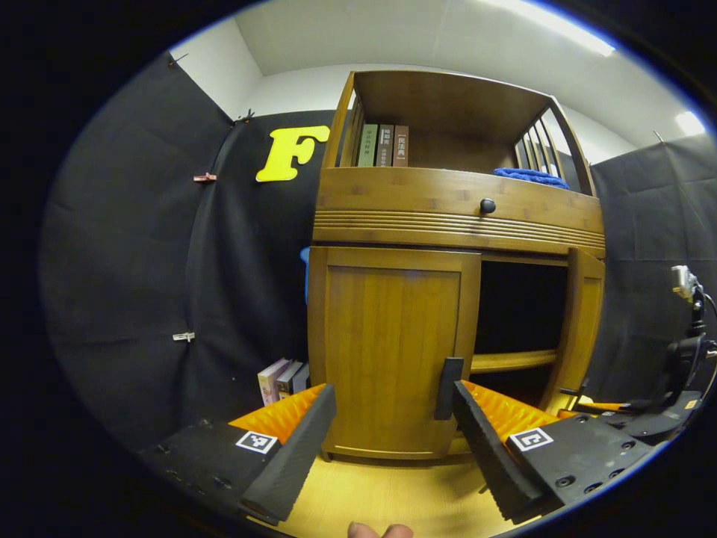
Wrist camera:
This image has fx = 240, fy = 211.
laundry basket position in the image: No laundry basket in this image
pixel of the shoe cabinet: 452,217
